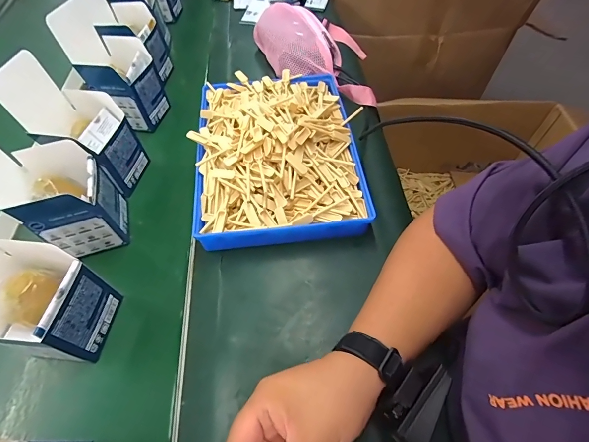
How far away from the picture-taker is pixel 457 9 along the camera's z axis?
36.67 inches

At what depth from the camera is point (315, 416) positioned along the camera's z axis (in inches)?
9.62

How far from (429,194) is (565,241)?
0.841 metres

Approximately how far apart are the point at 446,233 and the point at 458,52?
36.79 inches

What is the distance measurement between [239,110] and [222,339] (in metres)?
0.334

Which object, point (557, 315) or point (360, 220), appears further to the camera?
point (360, 220)

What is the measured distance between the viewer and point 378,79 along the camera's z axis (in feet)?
3.622

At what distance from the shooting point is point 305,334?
1.226ft

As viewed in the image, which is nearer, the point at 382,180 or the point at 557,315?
the point at 557,315

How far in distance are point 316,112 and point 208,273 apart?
302 millimetres

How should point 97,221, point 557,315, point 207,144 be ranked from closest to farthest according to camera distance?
point 557,315 → point 97,221 → point 207,144

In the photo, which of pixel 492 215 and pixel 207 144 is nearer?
pixel 492 215

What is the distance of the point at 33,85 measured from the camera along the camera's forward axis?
1.376 feet

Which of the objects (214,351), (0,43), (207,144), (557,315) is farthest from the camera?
(0,43)

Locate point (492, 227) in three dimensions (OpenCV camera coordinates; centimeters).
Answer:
(17.0, 0.6, 28.3)

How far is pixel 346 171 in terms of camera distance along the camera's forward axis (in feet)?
1.516

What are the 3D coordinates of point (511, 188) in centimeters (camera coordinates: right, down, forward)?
(17.9, -2.7, 27.2)

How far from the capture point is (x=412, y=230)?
1.228ft

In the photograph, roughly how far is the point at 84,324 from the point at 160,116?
15.40 inches

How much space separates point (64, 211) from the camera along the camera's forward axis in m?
0.375

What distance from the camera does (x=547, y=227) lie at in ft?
0.751

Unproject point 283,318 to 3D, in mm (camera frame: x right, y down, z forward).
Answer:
(-12, 113, 383)

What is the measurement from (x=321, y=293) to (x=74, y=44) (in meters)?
0.517
